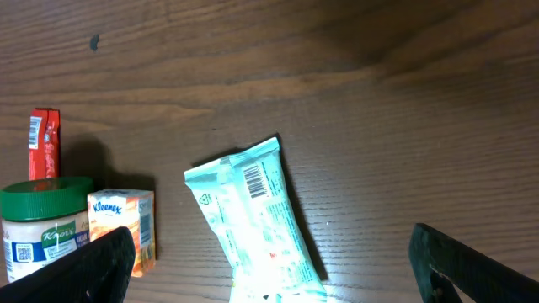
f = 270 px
> If a pointer landed on the packet at pixel (44, 140) when it was meant for the barcode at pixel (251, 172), which direction would correct it, left or right?
Right
> In a horizontally flipped, selfie-style version of this photo, is the green lid on the left or right?
Right
> To grab the green lid, should the operator jog the gripper to the right or left, as seen in the camera image?
Left
> If we keep only the pixel columns to the left of the barcode's center, is the packet at pixel (44, 140)'s center kept?
Yes
